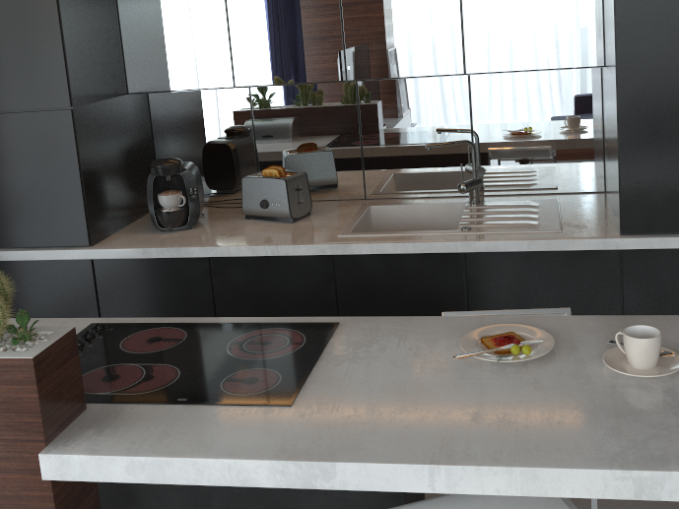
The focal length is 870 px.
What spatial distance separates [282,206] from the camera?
3.62 m

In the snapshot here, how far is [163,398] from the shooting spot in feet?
7.02

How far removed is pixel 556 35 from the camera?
336 cm

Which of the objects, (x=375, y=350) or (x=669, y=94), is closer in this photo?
(x=375, y=350)

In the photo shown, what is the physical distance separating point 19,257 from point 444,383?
7.16ft

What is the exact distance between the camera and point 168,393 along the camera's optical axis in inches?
85.1

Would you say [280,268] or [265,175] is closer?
[280,268]

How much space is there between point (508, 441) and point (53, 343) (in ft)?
3.29

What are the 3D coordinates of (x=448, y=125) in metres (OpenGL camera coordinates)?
(0.48, 0.56, -3.76)

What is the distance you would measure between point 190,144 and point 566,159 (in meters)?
1.71

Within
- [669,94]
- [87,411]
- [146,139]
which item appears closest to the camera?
[87,411]

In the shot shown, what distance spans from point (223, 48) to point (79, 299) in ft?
3.92

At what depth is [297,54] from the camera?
361cm

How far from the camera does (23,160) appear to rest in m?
3.50

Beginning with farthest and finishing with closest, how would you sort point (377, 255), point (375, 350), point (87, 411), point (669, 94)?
point (377, 255) > point (669, 94) > point (375, 350) > point (87, 411)

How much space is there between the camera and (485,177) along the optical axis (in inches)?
149

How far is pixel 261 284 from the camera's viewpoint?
11.3 feet

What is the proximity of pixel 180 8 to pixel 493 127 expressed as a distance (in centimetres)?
144

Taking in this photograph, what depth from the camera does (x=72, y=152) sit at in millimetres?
3444

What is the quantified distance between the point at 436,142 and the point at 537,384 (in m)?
1.93

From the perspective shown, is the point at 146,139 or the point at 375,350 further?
the point at 146,139

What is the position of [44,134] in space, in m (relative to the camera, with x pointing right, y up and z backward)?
(-1.16, 0.47, -3.45)

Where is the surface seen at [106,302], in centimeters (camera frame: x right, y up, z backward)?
(-94, -19, -361)
